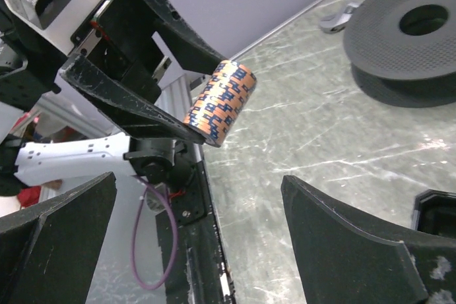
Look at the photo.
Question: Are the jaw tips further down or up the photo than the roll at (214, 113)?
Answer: In the photo, the jaw tips appear further down.

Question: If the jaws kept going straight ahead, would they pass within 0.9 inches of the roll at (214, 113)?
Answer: nope

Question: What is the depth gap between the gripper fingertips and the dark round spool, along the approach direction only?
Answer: 10.8 inches from the fingertips.

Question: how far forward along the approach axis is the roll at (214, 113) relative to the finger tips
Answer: 3.5 inches more.

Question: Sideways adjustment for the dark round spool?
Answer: My estimate is 11.0 inches to the right.

